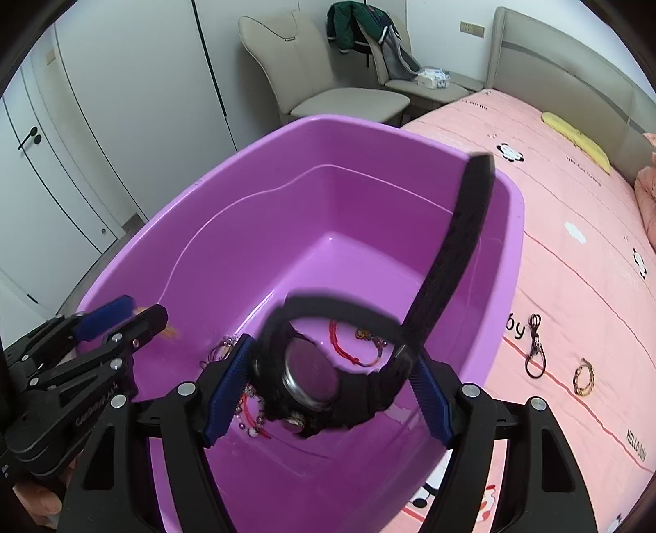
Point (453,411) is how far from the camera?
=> 6.6 centimeters.
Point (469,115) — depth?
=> 65.8 centimeters.
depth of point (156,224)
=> 17.0 centimeters.
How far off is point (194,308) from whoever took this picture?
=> 24.2 centimeters.
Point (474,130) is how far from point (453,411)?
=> 83.4 centimeters.
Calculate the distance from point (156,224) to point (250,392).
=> 21.0 centimeters.
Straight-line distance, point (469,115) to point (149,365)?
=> 106.8 centimeters.
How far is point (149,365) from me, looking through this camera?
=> 19.8 centimeters.
